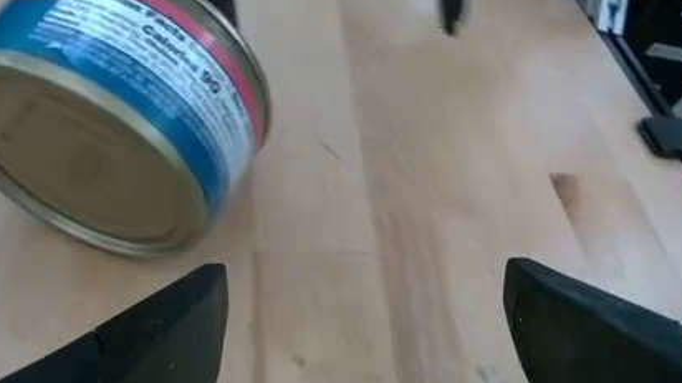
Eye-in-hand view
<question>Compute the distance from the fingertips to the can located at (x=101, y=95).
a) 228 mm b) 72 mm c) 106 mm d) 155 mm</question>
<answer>b)</answer>
